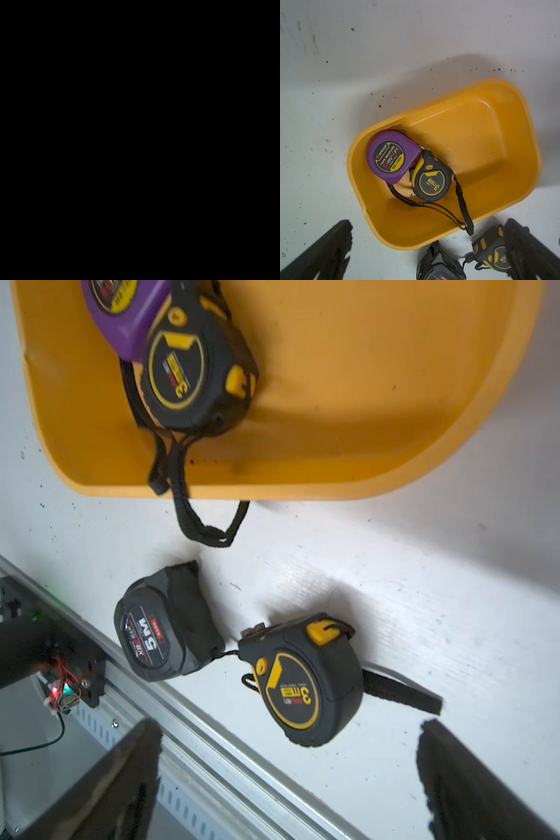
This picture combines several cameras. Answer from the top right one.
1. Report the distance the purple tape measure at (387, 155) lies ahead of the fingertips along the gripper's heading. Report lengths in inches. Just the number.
5.0
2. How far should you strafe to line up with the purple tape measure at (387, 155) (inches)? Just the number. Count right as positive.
-2.2
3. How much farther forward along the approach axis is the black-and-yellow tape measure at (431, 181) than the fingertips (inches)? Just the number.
4.6
